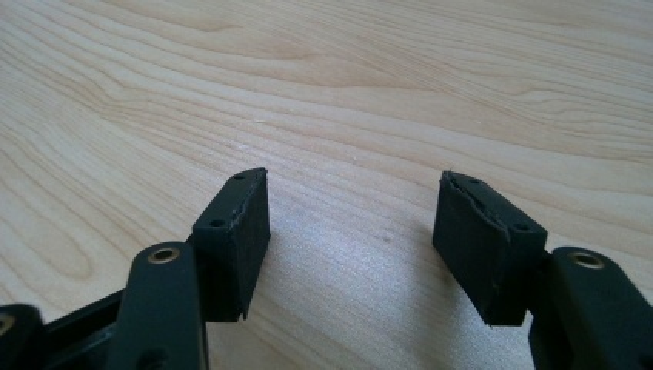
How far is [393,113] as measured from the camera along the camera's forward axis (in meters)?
0.141

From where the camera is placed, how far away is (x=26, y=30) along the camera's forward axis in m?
0.174

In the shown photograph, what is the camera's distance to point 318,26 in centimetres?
17.9

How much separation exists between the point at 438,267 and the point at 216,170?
83 millimetres

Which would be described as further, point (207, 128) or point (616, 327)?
point (207, 128)

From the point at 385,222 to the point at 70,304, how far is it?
96 millimetres

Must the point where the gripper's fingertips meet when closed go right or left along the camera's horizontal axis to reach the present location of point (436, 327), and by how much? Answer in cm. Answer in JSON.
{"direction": "right", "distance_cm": 2.2}

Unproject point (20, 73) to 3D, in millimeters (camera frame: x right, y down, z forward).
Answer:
(-140, -51, 153)

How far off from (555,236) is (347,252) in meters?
0.069

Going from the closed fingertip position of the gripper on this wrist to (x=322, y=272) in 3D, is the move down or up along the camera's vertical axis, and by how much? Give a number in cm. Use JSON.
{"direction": "down", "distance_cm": 2.0}

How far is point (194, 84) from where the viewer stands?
0.151 meters

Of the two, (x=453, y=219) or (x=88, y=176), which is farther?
(x=88, y=176)

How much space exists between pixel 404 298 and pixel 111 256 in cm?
9.0

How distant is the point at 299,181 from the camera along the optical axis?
120 mm

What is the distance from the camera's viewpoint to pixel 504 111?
143 millimetres

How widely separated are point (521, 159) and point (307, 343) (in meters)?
0.103

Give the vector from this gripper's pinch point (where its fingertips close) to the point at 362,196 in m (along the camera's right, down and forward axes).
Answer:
(0.004, -0.002, 0.004)

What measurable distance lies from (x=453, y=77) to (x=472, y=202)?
0.099 meters

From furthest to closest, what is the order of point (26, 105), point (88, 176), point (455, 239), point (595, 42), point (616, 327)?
point (595, 42) > point (26, 105) > point (88, 176) > point (455, 239) > point (616, 327)

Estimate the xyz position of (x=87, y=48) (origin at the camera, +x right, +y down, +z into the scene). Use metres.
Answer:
(-0.119, -0.068, 0.165)

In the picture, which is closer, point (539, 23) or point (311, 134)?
point (311, 134)

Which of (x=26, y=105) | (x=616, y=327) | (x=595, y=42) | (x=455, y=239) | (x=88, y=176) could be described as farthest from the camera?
(x=595, y=42)

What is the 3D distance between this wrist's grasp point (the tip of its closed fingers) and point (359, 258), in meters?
0.018

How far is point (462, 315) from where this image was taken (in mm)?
94

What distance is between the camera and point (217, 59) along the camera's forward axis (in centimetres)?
16.2

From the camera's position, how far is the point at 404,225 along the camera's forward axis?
11.0 centimetres

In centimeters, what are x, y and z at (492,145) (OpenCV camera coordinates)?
(6.6, -1.5, 13.2)
